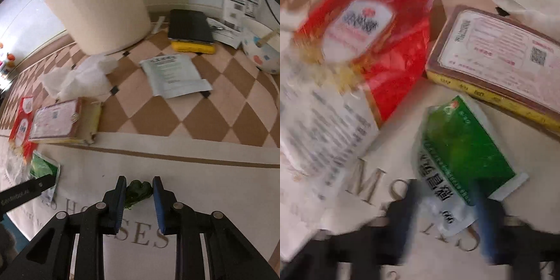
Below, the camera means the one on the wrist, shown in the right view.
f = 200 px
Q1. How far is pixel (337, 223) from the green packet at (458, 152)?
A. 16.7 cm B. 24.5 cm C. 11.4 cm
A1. C

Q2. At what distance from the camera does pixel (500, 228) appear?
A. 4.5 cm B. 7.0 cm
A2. B

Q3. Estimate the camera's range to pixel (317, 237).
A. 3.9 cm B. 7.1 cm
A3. B

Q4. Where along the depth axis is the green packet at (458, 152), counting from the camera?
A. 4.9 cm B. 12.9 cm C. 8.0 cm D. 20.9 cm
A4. B

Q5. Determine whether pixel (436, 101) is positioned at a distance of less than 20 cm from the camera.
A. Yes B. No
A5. A

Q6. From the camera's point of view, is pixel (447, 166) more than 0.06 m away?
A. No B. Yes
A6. B

